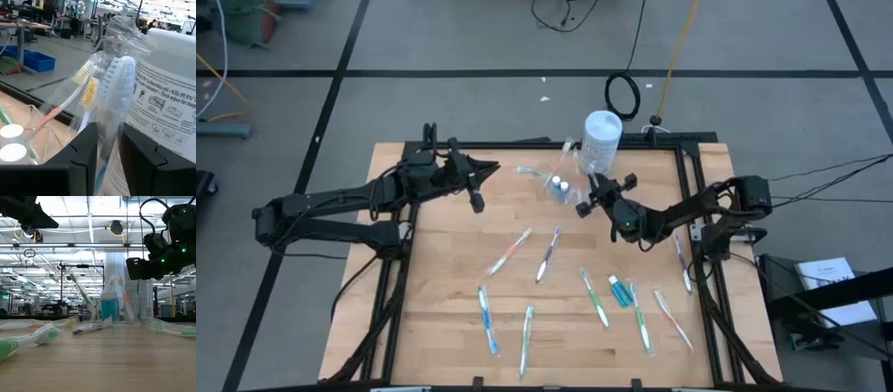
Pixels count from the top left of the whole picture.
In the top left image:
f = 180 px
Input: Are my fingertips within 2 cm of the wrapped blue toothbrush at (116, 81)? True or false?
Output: False
